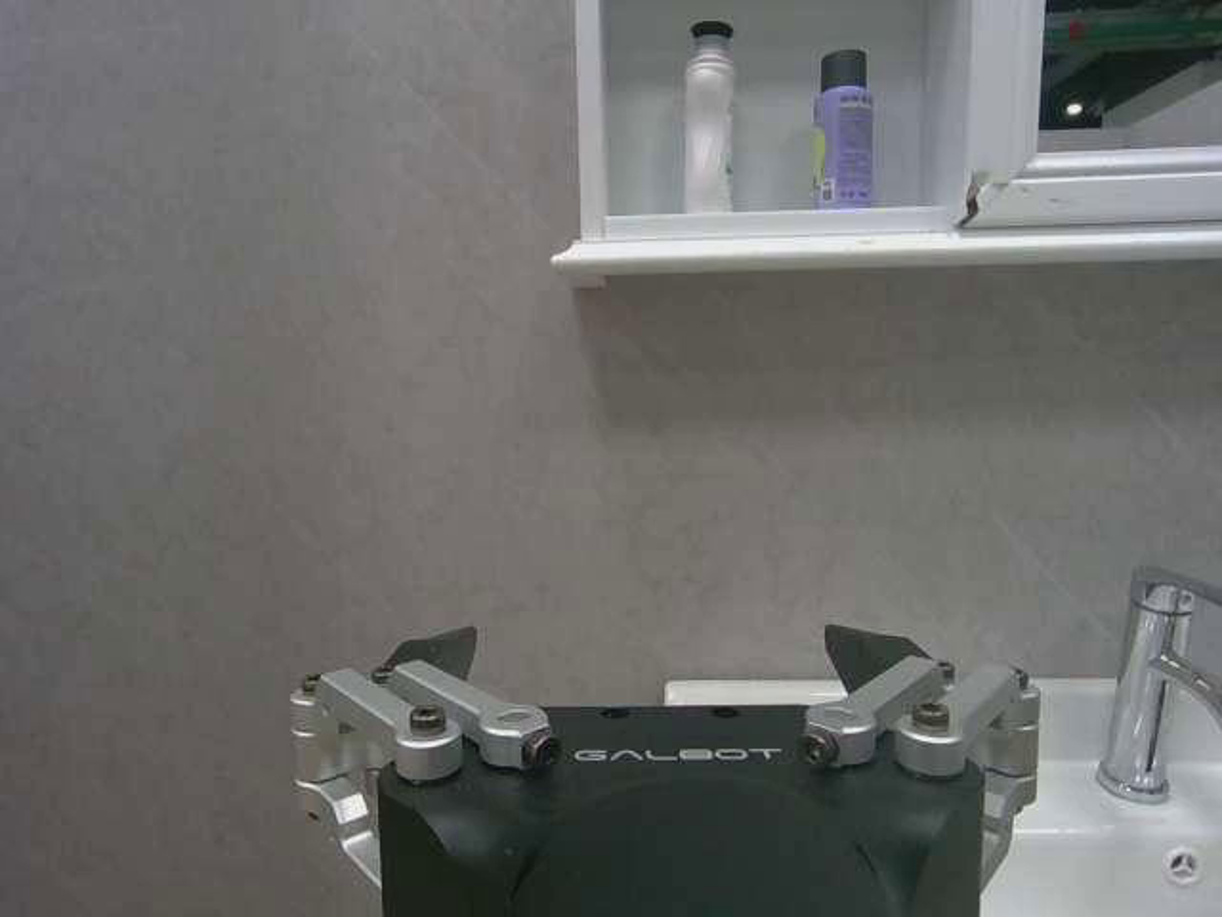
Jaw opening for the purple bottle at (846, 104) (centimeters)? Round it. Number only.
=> 4
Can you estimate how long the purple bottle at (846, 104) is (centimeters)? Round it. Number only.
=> 12
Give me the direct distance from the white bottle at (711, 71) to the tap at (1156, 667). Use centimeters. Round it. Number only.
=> 58
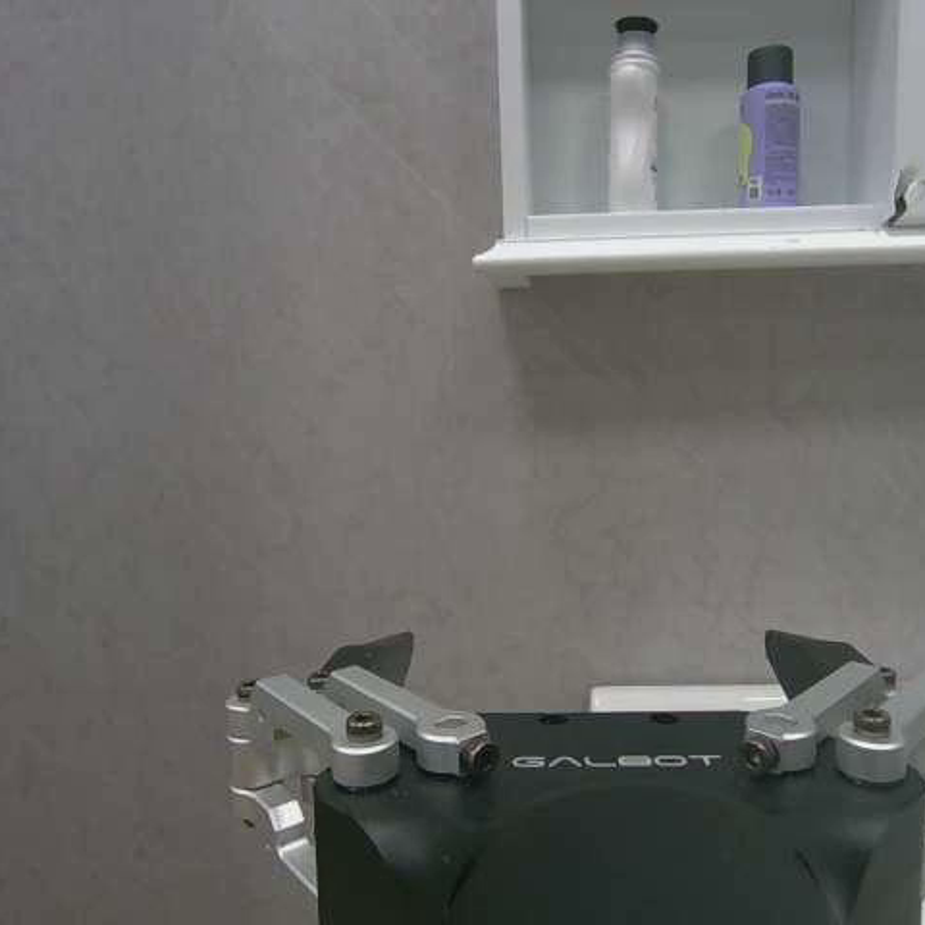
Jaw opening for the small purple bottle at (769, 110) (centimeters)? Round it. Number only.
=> 4
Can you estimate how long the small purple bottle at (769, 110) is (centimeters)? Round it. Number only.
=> 12
